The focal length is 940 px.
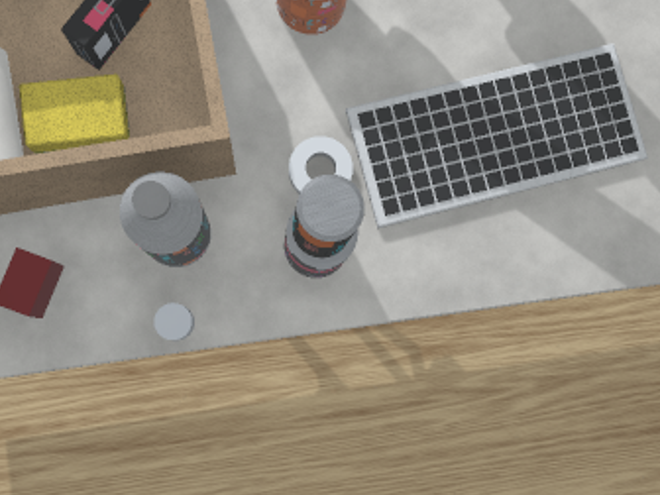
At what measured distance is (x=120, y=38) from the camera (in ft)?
3.21

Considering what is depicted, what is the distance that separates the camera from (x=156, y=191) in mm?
756

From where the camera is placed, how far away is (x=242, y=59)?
1.00 m

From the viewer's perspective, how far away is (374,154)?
0.98m

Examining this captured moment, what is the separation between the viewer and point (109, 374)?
5.409 ft

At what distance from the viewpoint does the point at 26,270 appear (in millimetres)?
904

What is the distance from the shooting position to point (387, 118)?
3.232 feet

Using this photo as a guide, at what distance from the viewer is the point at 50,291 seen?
0.94 meters

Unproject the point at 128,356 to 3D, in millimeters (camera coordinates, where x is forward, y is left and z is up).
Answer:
(957, 204, -110)

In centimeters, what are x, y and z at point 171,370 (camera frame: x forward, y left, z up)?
(165.6, 27.7, -21.5)

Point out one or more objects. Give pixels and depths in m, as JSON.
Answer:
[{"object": "box", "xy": [107, 14], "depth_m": 0.910}]
